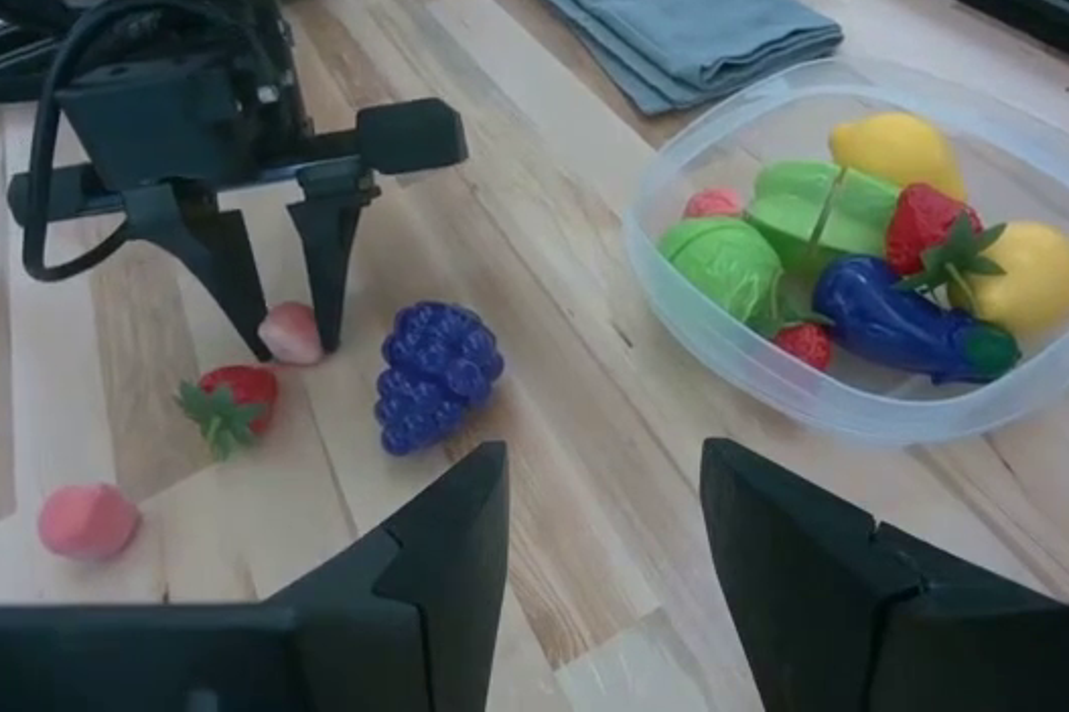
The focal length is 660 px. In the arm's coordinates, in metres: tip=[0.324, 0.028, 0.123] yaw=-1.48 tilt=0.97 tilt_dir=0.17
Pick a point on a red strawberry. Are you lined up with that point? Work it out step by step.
Red strawberry: at (228, 404)
Where the gripper would land if lowered vertically: (623, 638)
Gap right in the picture ≈ -0.159 m
Gap up in the picture ≈ 0.092 m
Picture right, in the arm's axes = (cos(yaw), sin(yaw)) = (cos(-1.48), sin(-1.48)) = (0.091, -0.996)
Picture up, in the arm's axes = (-sin(yaw), cos(yaw)) = (0.996, 0.091)
Move = gap right · picture right + gap up · picture up = -0.159 · (0.091, -0.996) + 0.092 · (0.996, 0.091) = (0.077, 0.167) m
Goal = tip + move = (0.324, 0.028) + (0.077, 0.167) = (0.401, 0.195) m
Length of the move = √(0.077² + 0.167²) = 0.184 m
Lined up (within 0.02 m)? 0.184 ≥ 0.02, so no
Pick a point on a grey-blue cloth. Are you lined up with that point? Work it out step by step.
Grey-blue cloth: at (688, 39)
Where the gripper would land if lowered vertically: (623, 638)
Gap right in the picture ≈ 0.064 m
Gap up in the picture ≈ 0.337 m
Picture right, in the arm's axes = (cos(yaw), sin(yaw)) = (cos(-1.48), sin(-1.48)) = (0.091, -0.996)
Picture up, in the arm's axes = (-sin(yaw), cos(yaw)) = (0.996, 0.091)
Move = gap right · picture right + gap up · picture up = 0.064 · (0.091, -0.996) + 0.337 · (0.996, 0.091) = (0.341, -0.033) m
Goal = tip + move = (0.324, 0.028) + (0.341, -0.033) = (0.665, -0.005) m
Length of the move = √(0.341² + (-0.033)²) = 0.343 m
Lined up (within 0.02 m)? 0.343 ≥ 0.02, so no
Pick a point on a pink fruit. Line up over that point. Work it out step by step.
Pink fruit: at (287, 329)
Where the gripper would land if lowered vertically: (623, 638)
Gap right in the picture ≈ -0.142 m
Gap up in the picture ≈ 0.130 m
Picture right, in the arm's axes = (cos(yaw), sin(yaw)) = (cos(-1.48), sin(-1.48)) = (0.091, -0.996)
Picture up, in the arm's axes = (-sin(yaw), cos(yaw)) = (0.996, 0.091)
Move = gap right · picture right + gap up · picture up = -0.142 · (0.091, -0.996) + 0.130 · (0.996, 0.091) = (0.117, 0.153) m
Goal = tip + move = (0.324, 0.028) + (0.117, 0.153) = (0.441, 0.181) m
Length of the move = √(0.117² + 0.153²) = 0.193 m
Lined up before the move (within 0.02 m)? 0.193 ≥ 0.02, so no
